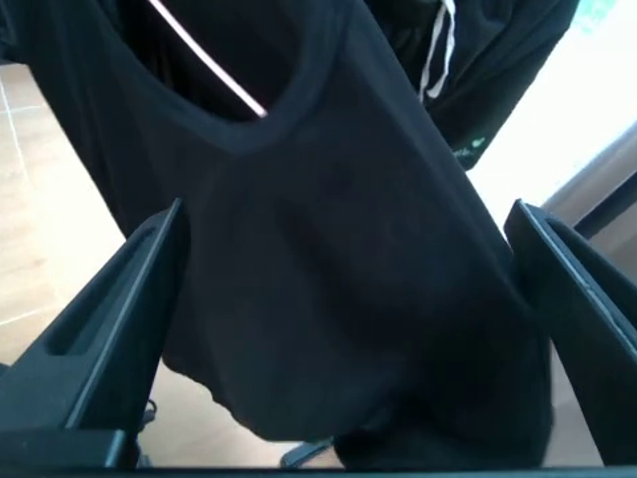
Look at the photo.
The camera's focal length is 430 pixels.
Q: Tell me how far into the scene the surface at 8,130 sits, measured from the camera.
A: Approximately 58.2in.
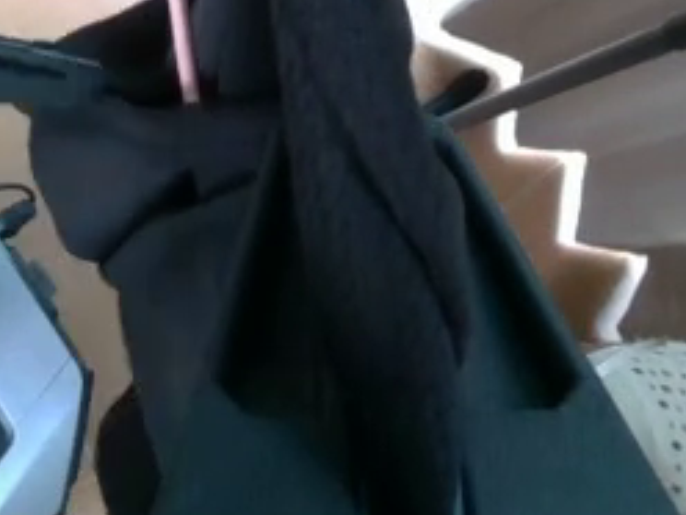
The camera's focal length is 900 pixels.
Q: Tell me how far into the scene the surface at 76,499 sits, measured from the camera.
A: Approximately 48.7in.
